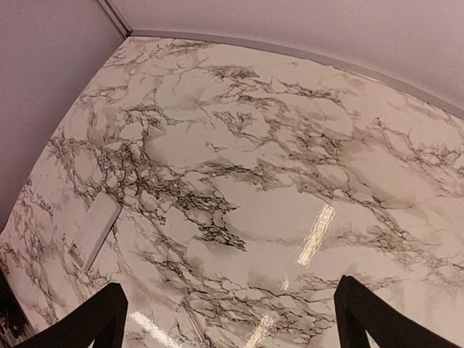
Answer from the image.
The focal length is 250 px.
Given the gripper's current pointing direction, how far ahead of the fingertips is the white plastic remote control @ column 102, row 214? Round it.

23 cm

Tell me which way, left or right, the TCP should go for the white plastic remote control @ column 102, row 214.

left

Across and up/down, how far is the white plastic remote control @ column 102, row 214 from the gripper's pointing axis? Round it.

left by 20 cm; down by 13 cm

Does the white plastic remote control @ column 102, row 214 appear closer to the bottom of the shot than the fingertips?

no

